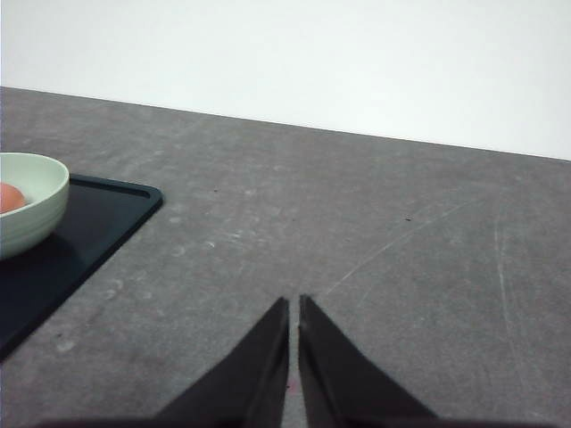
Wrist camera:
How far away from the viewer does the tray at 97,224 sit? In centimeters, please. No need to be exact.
39 centimeters
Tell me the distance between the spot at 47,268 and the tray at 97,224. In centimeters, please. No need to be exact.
7 centimeters
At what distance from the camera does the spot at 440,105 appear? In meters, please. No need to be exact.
0.67 meters
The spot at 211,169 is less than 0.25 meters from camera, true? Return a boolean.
False
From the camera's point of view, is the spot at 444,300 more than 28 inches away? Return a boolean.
False
